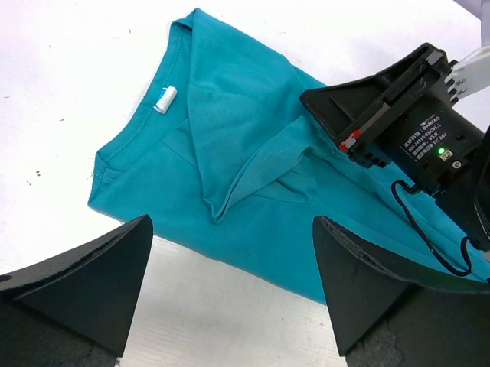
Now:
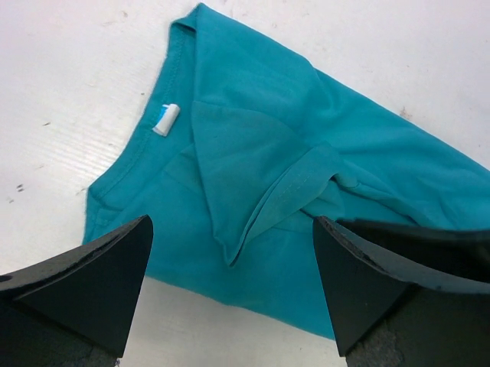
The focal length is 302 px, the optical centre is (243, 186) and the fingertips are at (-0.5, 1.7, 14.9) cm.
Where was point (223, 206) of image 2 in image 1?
[212, 172]
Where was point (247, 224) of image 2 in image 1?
[230, 187]
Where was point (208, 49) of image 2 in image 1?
[202, 44]
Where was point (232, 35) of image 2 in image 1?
[222, 34]
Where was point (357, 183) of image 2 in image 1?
[326, 157]
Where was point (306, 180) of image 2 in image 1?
[281, 151]
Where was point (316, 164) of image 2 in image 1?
[290, 139]
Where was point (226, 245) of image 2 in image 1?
[213, 205]
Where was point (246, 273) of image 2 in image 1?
[230, 231]
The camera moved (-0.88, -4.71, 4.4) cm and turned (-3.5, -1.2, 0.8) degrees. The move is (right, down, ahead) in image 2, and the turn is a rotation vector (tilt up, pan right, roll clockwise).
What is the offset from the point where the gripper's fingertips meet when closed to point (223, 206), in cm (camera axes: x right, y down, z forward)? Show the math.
Match in image 1: (212, 172)
Lens distortion: small
Corrected for the turn = (212, 172) rotated by (3.5, 1.2, -0.8) degrees = (218, 154)
Shift in y = 154 - 206 = -52 px
Pixels from centre = 154 - 186 = -32 px
Depth = (focal length * move down - pixels from centre * move ahead) / shift = (302 * (-4.71) - (-32) * 4.4) / (-52) = (-1422.42 - (-140.8)) / (-52) = -1281.62 / (-52) = 24.6 cm
Right of the camera = (x - centre x) * depth / focal length = (223 - 243) * 24.6 / 302 = -1.6 cm
Down from the camera = (y - centre y) * depth / focal length = (206 - 186) * 24.6 / 302 = 1.6 cm
From the fingertips = (right, down, depth) - fingertips = (-1.6, 1.6, 24.6) - (-0.5, 1.7, 14.9) = (-1.1, -0.1, 9.7) cm
Is that point where the fingertips would close? no
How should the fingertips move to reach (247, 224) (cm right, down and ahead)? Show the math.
Match in image 1: (230, 187)
Lens distortion: small
Corrected for the turn = (230, 187) rotated by (3.5, 1.2, -0.8) degrees = (236, 169)
Shift in y = 169 - 224 = -55 px
Pixels from centre = 169 - 186 = -17 px
Depth = (focal length * move down - pixels from centre * move ahead) / shift = (302 * (-4.71) - (-17) * 4.4) / (-55) = (-1422.42 - (-74.8)) / (-55) = -1347.62 / (-55) = 24.5 cm
Right of the camera = (x - centre x) * depth / focal length = (247 - 243) * 24.5 / 302 = 0.3 cm
Down from the camera = (y - centre y) * depth / focal length = (224 - 186) * 24.5 / 302 = 3.1 cm
From the fingertips = (right, down, depth) - fingertips = (0.3, 3.1, 24.5) - (-0.5, 1.7, 14.9) = (0.8, 1.4, 9.6) cm
Is that point where the fingertips would close? no
